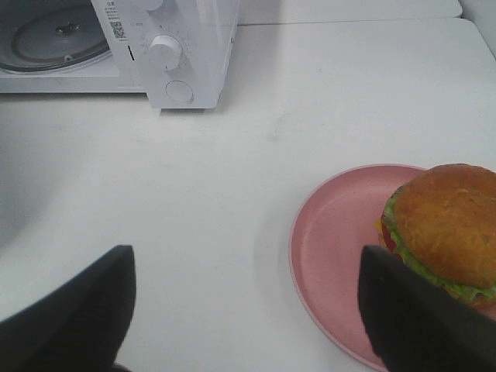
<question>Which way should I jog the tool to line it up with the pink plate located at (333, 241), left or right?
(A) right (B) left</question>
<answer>A</answer>
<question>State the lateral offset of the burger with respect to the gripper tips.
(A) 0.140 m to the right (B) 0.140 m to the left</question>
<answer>A</answer>
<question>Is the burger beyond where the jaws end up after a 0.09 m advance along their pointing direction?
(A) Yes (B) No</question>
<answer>A</answer>
